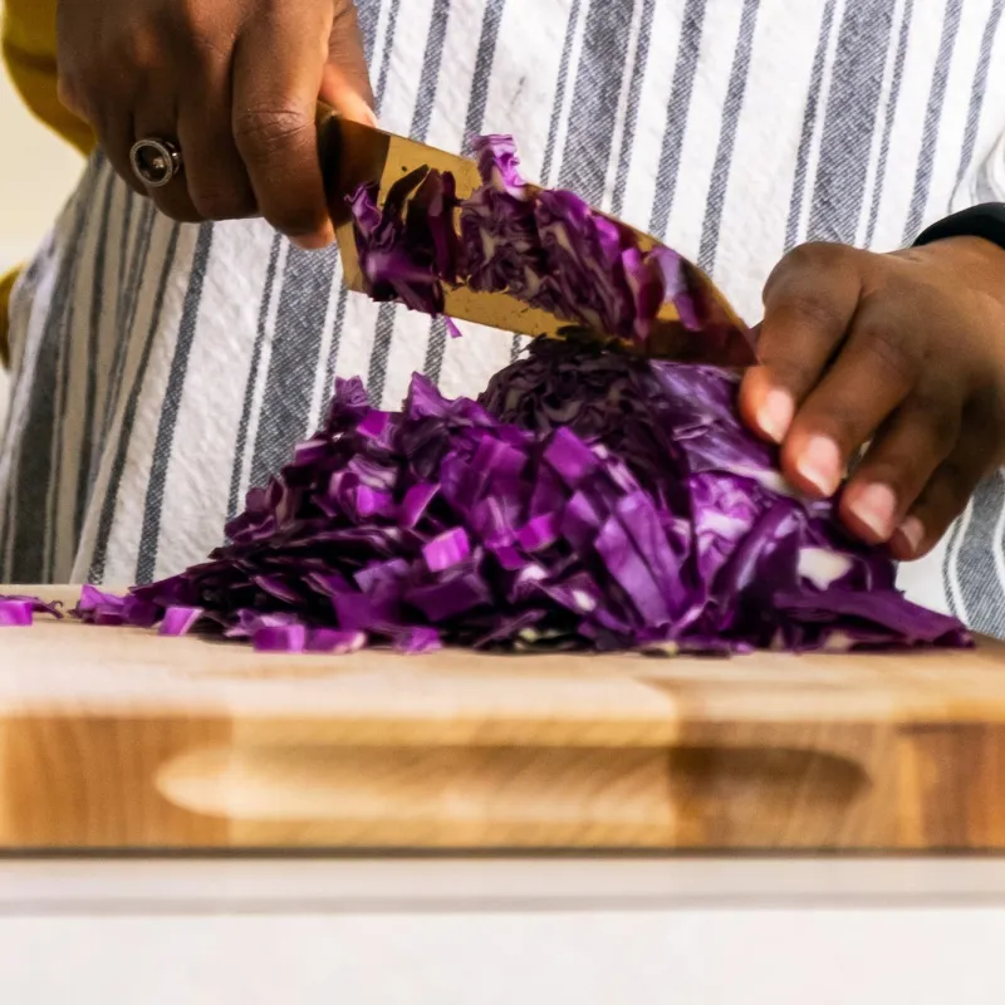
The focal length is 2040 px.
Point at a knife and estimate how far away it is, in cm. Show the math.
Location: (499, 308)
Endpoints: (322, 161), (748, 364)
Size in pixels = √((748 - 322)² + (364 - 161)²) = 472 px
Real size ≈ 13.6 cm
Depth = focal length × real size / size in pixels = 2040 × 13.6 / 472 = 58.8 cm
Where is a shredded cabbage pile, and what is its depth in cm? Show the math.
Location: (539, 530)
Endpoints: (87, 593), (878, 549)
Size in pixels = √((878 - 87)² + (593 - 549)²) = 792 px
Real size ≈ 21.1 cm
Depth = focal length × real size / size in pixels = 2040 × 21.1 / 792 = 54.3 cm
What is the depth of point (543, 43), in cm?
78.4
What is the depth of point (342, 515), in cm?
55.2
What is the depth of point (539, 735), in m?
0.447
